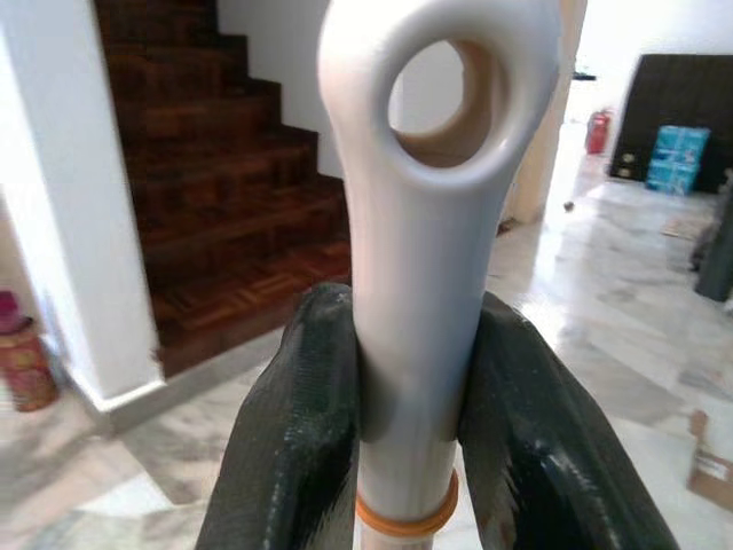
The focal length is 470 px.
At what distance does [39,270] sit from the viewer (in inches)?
41.00

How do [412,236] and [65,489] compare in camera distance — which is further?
[65,489]

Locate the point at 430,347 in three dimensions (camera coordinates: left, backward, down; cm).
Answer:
(-0.9, -6.9, 1.1)

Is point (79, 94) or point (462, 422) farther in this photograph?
point (79, 94)

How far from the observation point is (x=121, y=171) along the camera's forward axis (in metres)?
0.894

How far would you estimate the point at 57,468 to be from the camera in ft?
3.204

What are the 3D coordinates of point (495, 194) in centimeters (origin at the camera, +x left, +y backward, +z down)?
(-1.7, -6.4, -1.1)

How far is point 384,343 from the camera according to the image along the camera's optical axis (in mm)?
70

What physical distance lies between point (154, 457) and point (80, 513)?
0.160 metres

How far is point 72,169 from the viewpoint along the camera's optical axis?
836mm

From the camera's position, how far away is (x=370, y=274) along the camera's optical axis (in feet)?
0.221

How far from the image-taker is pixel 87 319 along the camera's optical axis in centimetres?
92.9

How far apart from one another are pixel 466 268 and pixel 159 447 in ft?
3.773

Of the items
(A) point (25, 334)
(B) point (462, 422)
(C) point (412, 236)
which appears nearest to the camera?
(C) point (412, 236)

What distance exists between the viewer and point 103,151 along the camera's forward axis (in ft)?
2.825

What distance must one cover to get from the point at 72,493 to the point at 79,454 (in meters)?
0.105

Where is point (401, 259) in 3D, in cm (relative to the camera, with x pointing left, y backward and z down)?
(-0.4, -6.4, -0.2)

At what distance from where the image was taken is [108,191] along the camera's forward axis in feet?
2.894

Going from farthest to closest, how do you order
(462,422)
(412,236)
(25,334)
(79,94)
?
(25,334) > (79,94) > (462,422) > (412,236)

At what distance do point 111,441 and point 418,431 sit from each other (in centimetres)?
118.7

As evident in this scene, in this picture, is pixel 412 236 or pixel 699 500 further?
pixel 699 500

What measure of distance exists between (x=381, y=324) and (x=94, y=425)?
4.129 feet
